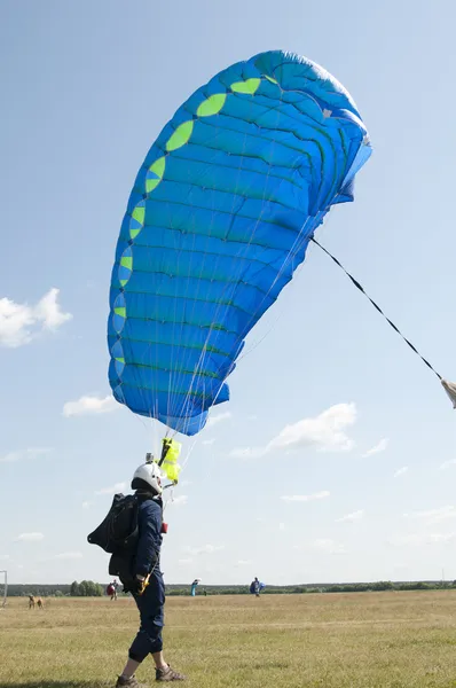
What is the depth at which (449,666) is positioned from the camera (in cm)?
873

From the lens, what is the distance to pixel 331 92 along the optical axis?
11.1 m

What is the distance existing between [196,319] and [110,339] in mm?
1579

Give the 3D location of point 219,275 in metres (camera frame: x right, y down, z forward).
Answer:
(-0.14, -1.08, 11.83)

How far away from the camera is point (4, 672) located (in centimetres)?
859

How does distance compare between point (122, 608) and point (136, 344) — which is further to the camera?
point (122, 608)

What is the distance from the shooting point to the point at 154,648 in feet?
25.2

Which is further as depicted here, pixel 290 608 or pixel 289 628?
pixel 290 608

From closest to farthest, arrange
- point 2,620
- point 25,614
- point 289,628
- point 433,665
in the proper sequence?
point 433,665 → point 289,628 → point 2,620 → point 25,614

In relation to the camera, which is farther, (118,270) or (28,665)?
(118,270)

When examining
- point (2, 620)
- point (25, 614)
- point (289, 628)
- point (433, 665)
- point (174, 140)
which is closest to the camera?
point (433, 665)

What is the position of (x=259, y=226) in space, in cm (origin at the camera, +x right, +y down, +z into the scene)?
(51, -188, 1200)

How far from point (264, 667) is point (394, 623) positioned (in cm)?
860

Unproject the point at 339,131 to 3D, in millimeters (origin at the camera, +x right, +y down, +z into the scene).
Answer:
(1685, -3206, 11289)

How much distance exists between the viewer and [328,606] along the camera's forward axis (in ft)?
80.5

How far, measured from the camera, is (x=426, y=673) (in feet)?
26.9

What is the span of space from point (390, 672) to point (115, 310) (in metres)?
6.83

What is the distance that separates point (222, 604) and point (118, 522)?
2142cm

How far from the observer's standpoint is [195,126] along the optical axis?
38.2ft

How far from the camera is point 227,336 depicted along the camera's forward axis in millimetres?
12250

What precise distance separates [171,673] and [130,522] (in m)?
1.71

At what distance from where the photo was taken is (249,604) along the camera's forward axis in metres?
27.0

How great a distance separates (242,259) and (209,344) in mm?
1486
